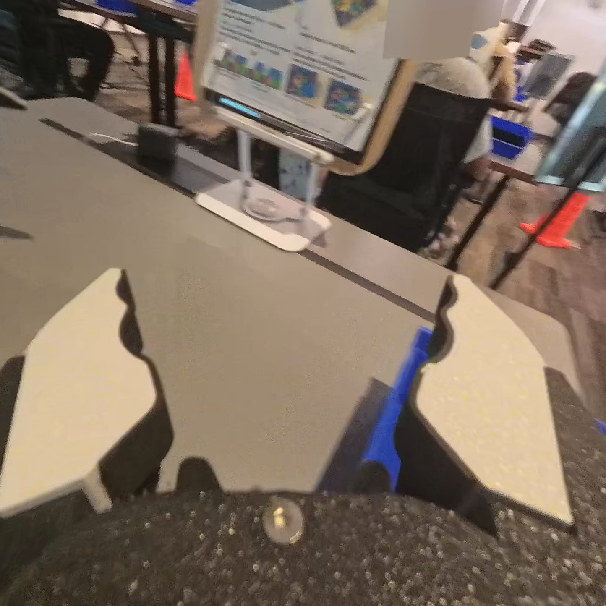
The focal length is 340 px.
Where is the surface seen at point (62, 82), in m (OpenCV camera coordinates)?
(-1.626, -1.499, 2.111)

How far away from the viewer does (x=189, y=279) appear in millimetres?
458

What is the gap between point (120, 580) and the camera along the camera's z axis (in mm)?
44

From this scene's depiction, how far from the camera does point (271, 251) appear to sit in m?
0.553

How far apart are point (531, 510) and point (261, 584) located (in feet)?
0.146

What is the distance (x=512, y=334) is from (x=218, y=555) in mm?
86

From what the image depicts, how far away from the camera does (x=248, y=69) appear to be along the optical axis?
481 mm

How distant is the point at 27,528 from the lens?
5.1 centimetres

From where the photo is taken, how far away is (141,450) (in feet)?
0.219

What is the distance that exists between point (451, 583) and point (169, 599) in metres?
0.036

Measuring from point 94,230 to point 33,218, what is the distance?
8.5 centimetres

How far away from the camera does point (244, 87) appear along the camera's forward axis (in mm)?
493

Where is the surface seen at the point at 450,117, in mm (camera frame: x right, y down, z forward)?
(445, -572, 1021)

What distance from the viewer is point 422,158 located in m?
1.170

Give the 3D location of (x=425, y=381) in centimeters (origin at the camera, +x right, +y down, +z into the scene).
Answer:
(2.7, 1.7, 7.9)

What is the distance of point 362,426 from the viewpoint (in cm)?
36.9

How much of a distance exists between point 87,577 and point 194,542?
1.3 cm

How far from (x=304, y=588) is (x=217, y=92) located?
61.5 cm
